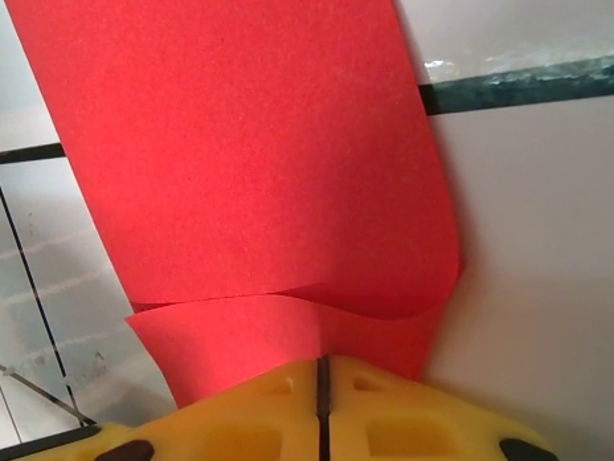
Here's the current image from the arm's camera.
How far must the end effector travel sideways and vertically to aim directly at the red paper sheet at pixel x=205, y=20?
20 millimetres left / 59 millimetres up.

How far is it, along the gripper's heading, from the fingertips to the red paper sheet at pixel x=205, y=20?
23 millimetres.

